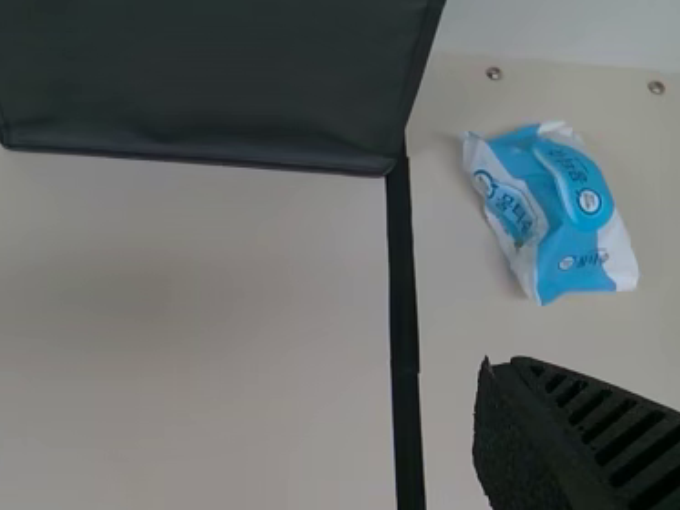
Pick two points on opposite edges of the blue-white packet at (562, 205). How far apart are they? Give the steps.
Physical size ~ 8.0 cm
Endpoints: (496, 234), (607, 186)
Size in pixels = sqrt((607 - 496)**2 + (234 - 186)**2) = 121 px
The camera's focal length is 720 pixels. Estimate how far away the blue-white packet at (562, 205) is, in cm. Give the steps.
Depth = focal length * physical size / size in pixels = 720 * 8.0 / 121 = 47.6 cm
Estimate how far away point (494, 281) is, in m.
0.51
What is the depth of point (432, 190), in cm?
53.5
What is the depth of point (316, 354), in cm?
47.1
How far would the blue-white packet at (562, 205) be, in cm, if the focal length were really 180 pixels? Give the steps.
Depth = focal length * physical size / size in pixels = 180 * 8.0 / 121 = 11.9 cm
